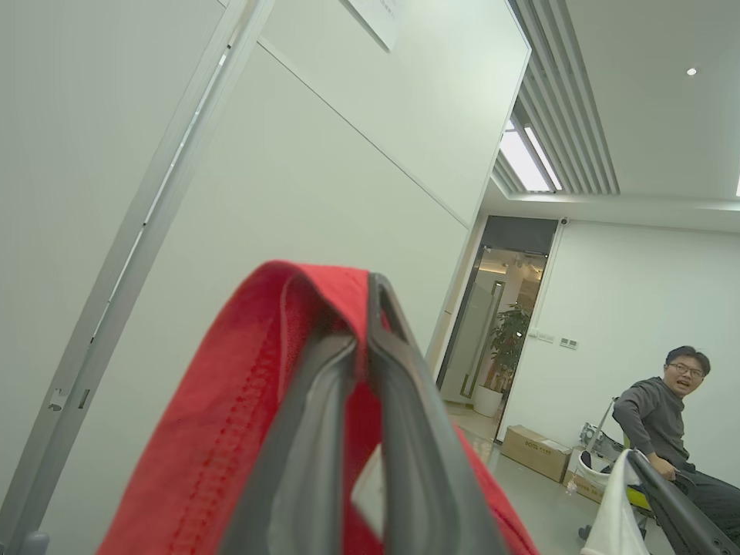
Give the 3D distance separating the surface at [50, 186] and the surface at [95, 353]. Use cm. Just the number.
29.2
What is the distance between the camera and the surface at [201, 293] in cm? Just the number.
75.5
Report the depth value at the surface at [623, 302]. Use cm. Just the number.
374.8
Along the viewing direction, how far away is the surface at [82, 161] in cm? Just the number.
55.4
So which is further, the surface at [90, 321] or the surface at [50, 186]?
surface at [90, 321]
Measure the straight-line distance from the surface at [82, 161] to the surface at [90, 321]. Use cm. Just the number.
26.6
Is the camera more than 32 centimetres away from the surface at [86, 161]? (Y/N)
Y.
